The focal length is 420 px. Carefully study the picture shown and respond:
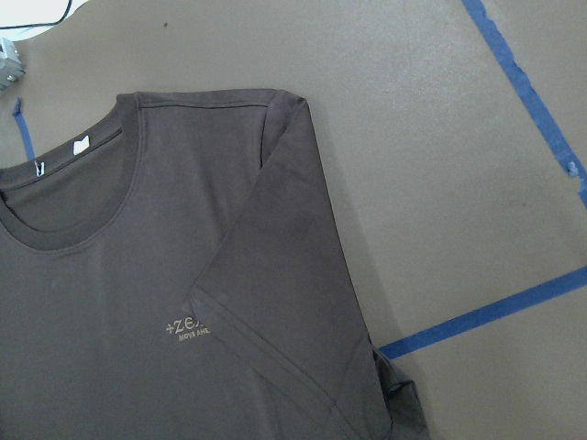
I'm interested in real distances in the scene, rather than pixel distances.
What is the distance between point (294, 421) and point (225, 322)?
8.7 centimetres

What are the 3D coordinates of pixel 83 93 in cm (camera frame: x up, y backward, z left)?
(12.0, -40.3, 20.2)

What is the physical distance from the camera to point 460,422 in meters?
0.27

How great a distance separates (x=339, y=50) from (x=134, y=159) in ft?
0.65

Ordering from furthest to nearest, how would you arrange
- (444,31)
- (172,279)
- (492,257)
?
(172,279) > (444,31) > (492,257)

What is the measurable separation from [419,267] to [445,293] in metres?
0.02

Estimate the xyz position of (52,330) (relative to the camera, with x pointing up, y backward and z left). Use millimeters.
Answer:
(-102, -385, 220)

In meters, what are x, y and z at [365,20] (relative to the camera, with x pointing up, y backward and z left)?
(0.147, -0.314, -0.053)

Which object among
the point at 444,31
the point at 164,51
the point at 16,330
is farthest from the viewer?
the point at 16,330

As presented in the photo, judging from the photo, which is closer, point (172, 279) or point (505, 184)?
point (505, 184)

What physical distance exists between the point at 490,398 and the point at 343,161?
0.18 metres

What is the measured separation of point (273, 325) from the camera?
31.0 centimetres

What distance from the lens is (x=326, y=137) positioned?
316 millimetres

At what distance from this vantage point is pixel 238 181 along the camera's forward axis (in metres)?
0.34

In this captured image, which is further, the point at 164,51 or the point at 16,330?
the point at 16,330

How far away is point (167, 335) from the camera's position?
0.34m

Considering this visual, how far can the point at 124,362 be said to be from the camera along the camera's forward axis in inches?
13.94

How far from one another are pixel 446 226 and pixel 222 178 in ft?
0.57

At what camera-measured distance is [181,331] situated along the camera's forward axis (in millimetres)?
338

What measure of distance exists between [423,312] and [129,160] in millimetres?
274

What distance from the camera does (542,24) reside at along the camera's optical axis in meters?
0.27

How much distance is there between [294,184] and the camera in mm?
318

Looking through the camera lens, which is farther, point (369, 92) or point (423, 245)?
point (369, 92)
